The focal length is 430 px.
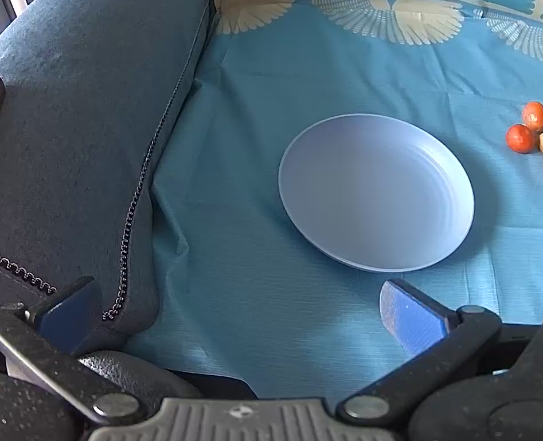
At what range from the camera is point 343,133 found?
45.2cm

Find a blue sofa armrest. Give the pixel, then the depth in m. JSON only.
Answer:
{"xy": [84, 71], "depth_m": 0.318}

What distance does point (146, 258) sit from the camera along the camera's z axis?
1.148 ft

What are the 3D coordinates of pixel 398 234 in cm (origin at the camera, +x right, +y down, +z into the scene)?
(12.0, 1.5, 39.1)

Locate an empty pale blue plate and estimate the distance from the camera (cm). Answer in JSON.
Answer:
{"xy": [377, 191], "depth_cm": 42.1}

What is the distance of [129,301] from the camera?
0.299m

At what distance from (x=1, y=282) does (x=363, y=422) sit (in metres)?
0.233

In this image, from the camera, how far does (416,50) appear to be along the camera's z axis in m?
0.576

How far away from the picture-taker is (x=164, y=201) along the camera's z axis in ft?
1.297

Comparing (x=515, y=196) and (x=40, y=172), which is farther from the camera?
(x=515, y=196)

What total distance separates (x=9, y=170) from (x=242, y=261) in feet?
0.683

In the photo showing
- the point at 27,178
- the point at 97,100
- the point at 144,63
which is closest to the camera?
the point at 27,178

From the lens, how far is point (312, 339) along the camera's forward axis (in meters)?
0.338

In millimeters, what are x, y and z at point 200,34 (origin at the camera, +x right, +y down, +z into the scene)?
(-99, -264, 561)

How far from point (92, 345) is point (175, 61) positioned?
0.338 m

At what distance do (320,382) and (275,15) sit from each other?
0.551 m

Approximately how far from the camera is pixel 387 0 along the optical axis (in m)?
0.637

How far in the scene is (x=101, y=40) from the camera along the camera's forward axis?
0.348m

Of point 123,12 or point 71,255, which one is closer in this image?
point 71,255
